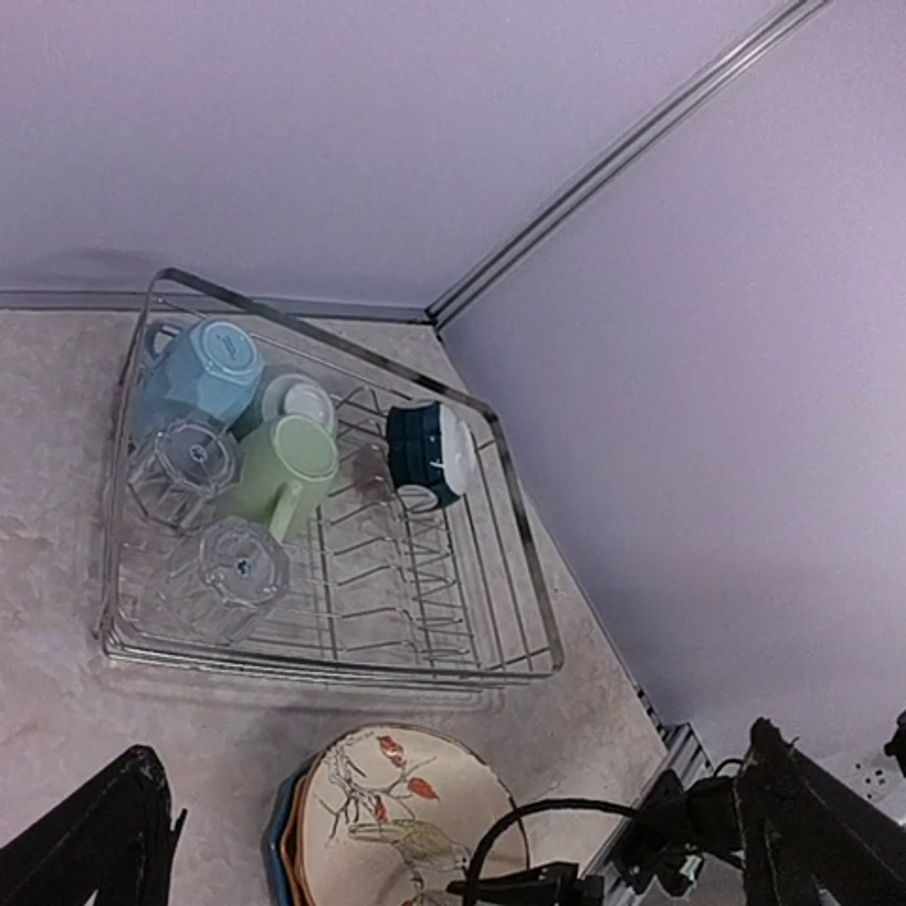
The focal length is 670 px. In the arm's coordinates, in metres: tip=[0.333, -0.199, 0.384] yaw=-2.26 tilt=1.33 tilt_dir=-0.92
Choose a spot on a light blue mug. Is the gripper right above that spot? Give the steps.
Light blue mug: pixel (202, 372)
Where the gripper would land: (39, 875)
Gap right in the image ≈ -0.013 m (as if seen from straight overhead; perspective puts the point's pixel right of the landing spot)
Gap up in the image ≈ 0.319 m
Image right, in the arm's axes = (cos(yaw), sin(yaw)) = (cos(-2.26), sin(-2.26)) = (-0.636, -0.772)
Image up, in the arm's axes = (-sin(yaw), cos(yaw)) = (0.772, -0.636)
Move = gap right × image right + gap up × image up = -0.013 × (-0.636, -0.772) + 0.319 × (0.772, -0.636) = (0.255, -0.193) m
New position = tip + move = (0.333, -0.199) + (0.255, -0.193) = (0.588, -0.392) m
Length of the move = √(0.255² + (-0.193)²) = 0.320 m
Lined up (within 0.02 m)? 0.320 ≥ 0.02, so no
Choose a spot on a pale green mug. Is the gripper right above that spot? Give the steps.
Pale green mug: pixel (282, 467)
Where the gripper would land: (39, 875)
Gap right in the image ≈ 0.066 m
Gap up in the image ≈ 0.285 m
Image right, in the arm's axes = (cos(yaw), sin(yaw)) = (cos(-2.26), sin(-2.26)) = (-0.636, -0.772)
Image up, in the arm's axes = (-sin(yaw), cos(yaw)) = (0.772, -0.636)
Move = gap right × image right + gap up × image up = 0.066 × (-0.636, -0.772) + 0.285 × (0.772, -0.636) = (0.178, -0.232) m
New position = tip + move = (0.333, -0.199) + (0.178, -0.232) = (0.511, -0.431) m
Length of the move = √(0.178² + (-0.232)²) = 0.292 m
Lined up (within 0.02 m)? 0.292 ≥ 0.02, so no
